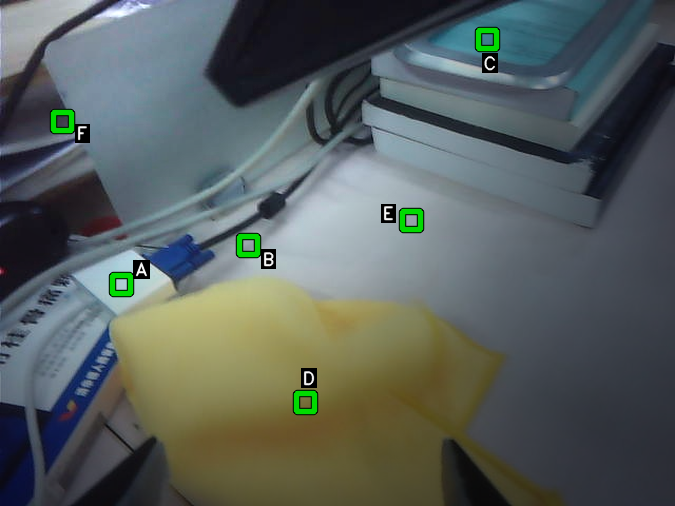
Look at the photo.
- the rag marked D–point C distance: 34.5 cm.
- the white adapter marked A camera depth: 30.7 cm.
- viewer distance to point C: 41.5 cm.
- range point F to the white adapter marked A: 13.3 cm.
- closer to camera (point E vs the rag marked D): The rag marked D.
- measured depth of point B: 38.6 cm.
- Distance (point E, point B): 13.6 cm.
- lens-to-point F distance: 34.4 cm.
